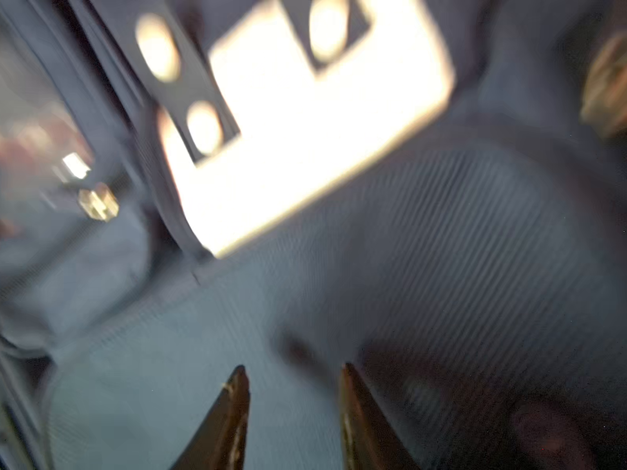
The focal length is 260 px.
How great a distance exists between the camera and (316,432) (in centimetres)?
10.4

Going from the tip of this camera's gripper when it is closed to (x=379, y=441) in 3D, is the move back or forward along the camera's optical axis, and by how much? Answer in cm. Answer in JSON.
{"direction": "back", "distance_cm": 3.2}

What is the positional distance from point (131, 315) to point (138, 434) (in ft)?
0.189

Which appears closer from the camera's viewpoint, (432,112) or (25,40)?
(432,112)

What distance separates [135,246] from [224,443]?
91mm

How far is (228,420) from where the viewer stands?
68 mm

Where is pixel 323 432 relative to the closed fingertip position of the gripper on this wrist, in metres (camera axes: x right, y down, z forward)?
(0.012, 0.023, 0.008)

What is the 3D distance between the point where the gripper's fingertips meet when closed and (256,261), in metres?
0.042

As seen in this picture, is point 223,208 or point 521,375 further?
point 223,208

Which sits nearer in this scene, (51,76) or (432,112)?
(432,112)

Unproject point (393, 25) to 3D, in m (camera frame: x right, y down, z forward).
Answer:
(0.025, -0.062, 0.084)

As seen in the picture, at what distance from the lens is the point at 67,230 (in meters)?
0.121

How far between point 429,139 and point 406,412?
8.4 cm

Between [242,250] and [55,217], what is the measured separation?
0.325 feet

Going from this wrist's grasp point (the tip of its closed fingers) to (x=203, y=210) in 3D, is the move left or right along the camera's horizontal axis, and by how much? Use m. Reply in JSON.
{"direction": "left", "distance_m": 0.038}

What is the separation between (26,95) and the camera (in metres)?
0.117

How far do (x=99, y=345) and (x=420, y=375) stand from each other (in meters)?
0.149

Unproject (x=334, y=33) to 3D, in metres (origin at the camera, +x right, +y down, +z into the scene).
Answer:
(0.007, -0.065, 0.089)

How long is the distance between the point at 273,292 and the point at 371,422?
53mm

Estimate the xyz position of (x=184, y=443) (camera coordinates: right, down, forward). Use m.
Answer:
(-0.062, 0.093, 0.124)

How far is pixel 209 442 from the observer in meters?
0.061

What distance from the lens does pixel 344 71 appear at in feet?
0.295

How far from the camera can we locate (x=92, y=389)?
0.132 m

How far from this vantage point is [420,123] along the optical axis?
0.088m

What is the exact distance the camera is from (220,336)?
0.379 ft
